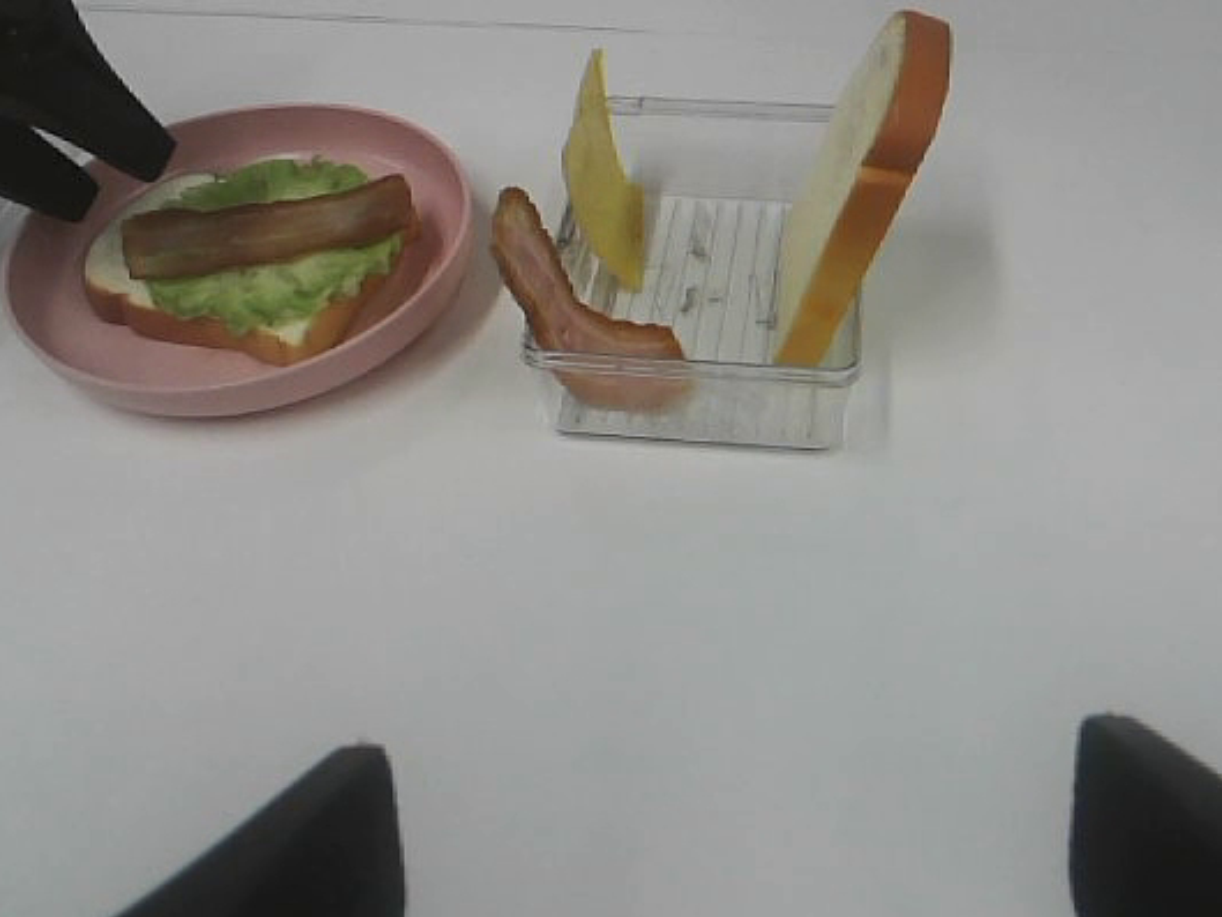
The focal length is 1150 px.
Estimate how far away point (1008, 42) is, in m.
0.683
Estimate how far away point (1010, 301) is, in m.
0.536
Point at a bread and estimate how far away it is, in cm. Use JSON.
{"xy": [885, 118], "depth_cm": 41.7}
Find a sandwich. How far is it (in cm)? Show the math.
Position in the image: (264, 257)
Endpoints: (112, 220), (389, 281)
Apparent size = √((389 − 112)² + (281 − 220)²) = 284 px
Physical size ≈ 12.2 cm
Distance = focal length × physical size ÷ apparent size = 1150 × 12.2 ÷ 284 = 49.4 cm
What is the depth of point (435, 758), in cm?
38.8
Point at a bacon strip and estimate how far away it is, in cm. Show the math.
Position in the image: (167, 241)
Endpoints: (126, 250), (411, 208)
Apparent size = √((411 − 126)² + (250 − 208)²) = 288 px
Physical size ≈ 12.4 cm
Distance = focal length × physical size ÷ apparent size = 1150 × 12.4 ÷ 288 = 49.5 cm
